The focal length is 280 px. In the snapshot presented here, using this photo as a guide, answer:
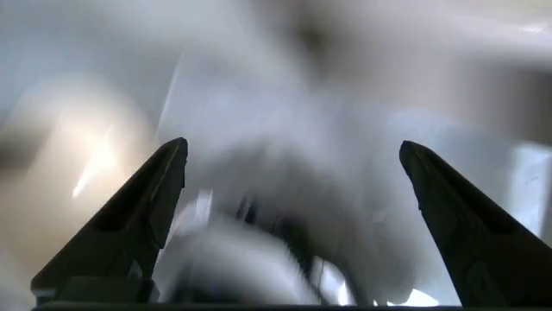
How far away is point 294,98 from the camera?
0.672m

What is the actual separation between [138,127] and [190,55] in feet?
0.763

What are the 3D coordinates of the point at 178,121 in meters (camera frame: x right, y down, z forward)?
(-0.261, -0.088, 0.768)

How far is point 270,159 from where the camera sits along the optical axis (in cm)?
69.2

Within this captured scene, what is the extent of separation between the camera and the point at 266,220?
2.270ft

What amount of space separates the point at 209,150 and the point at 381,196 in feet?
1.432

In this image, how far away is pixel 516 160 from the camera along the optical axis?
0.542m

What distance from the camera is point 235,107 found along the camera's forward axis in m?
0.717

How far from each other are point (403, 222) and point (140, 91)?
0.686 m

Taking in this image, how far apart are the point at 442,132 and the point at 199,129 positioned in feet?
1.876

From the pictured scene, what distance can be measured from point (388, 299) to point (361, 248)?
0.122 m

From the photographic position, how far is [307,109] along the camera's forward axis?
66.4 cm

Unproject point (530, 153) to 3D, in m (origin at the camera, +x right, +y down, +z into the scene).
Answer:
(0.491, -0.001, 0.535)

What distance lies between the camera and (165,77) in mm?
742

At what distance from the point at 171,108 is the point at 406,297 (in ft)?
2.406

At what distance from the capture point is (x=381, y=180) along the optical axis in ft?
2.030

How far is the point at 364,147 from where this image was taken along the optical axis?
62.8 centimetres

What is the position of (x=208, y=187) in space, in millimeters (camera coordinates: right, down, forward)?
(-174, 89, 746)
